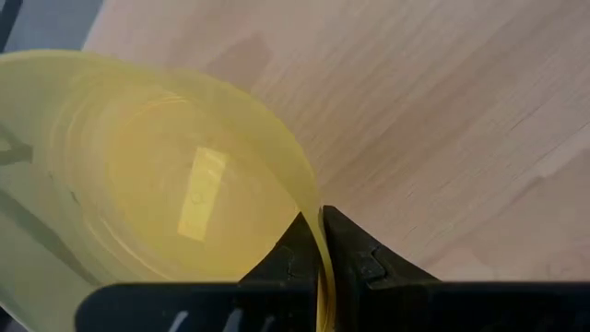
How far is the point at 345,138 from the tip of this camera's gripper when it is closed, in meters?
0.045

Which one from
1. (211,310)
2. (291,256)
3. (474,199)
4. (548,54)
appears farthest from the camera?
(474,199)

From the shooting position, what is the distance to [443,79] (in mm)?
123

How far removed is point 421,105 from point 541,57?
4.7 cm

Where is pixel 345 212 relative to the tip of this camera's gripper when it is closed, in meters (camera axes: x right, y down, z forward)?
(0.013, 0.002, 0.038)

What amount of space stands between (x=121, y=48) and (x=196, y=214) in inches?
3.47

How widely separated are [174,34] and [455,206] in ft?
0.499

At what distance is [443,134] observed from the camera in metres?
0.129

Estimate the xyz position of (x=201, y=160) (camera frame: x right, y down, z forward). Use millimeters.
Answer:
(-46, -4, 144)

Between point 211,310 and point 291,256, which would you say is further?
point 291,256

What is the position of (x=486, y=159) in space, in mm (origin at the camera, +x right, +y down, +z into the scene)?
(82, -4, 129)

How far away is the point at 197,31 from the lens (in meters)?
0.135

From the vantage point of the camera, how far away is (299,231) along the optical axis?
0.262ft

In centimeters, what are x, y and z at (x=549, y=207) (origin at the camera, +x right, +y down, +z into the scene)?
(22.6, 3.5, 26.4)

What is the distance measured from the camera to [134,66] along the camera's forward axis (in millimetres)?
140

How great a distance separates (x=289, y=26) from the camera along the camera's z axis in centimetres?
12.8

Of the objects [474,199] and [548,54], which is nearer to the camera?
[548,54]

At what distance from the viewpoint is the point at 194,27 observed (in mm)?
135

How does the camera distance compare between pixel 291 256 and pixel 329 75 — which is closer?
pixel 291 256

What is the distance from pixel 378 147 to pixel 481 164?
0.148 ft

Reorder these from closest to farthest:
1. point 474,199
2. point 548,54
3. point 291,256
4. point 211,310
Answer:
point 211,310, point 291,256, point 548,54, point 474,199

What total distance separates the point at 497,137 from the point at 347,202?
7.0 cm

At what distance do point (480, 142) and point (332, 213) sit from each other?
80 millimetres

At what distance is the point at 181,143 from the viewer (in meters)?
0.143

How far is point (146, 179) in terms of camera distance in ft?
0.470

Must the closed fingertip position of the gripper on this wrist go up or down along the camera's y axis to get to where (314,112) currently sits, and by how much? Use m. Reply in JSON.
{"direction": "up", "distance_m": 0.044}

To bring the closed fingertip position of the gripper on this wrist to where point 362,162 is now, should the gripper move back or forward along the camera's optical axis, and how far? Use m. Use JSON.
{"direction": "forward", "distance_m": 0.029}
